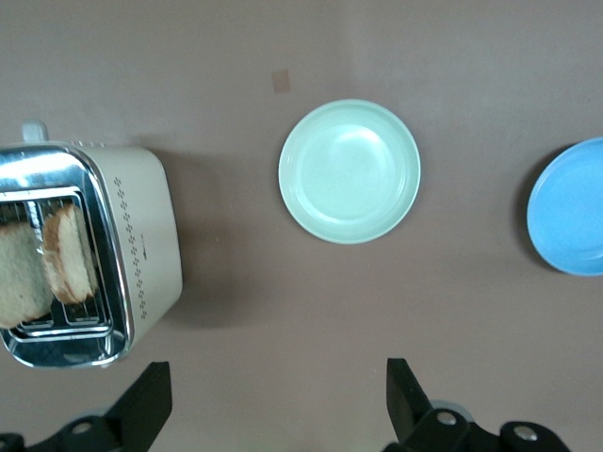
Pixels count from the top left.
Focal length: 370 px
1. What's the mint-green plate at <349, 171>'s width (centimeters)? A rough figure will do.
That'd be about 20 cm.
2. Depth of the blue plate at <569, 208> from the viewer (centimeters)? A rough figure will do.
I'd estimate 53 cm.
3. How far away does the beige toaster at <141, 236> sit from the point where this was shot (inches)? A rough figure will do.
Approximately 17 in.
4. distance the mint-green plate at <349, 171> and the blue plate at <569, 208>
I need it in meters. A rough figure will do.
About 0.33 m apart.
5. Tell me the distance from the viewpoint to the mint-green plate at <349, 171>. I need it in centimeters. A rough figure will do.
53 cm, roughly.
